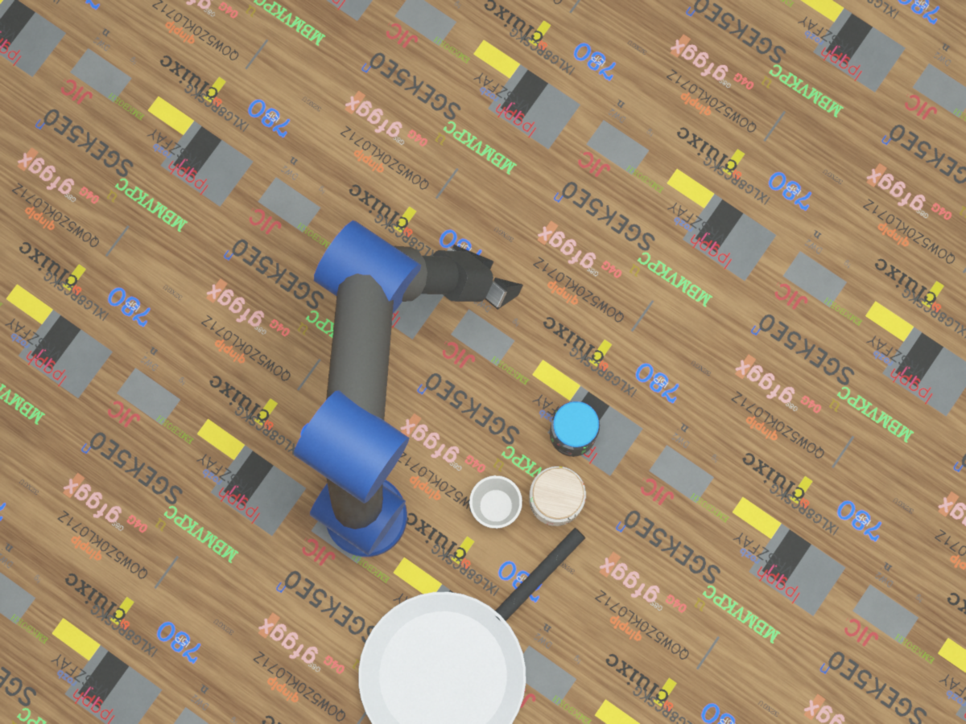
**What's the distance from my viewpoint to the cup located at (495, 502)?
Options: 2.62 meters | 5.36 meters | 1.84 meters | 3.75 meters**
2.62 meters

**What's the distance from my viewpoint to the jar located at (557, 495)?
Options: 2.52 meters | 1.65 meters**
2.52 meters

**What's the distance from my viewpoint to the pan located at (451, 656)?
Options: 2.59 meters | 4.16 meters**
2.59 meters

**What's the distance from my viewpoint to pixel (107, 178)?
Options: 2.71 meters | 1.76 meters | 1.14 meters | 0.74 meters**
2.71 meters

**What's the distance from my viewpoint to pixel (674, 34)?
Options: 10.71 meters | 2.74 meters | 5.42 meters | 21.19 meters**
2.74 meters

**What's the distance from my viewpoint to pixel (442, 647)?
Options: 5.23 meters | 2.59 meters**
2.59 meters

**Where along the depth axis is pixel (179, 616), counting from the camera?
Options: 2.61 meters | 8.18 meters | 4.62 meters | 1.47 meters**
2.61 meters

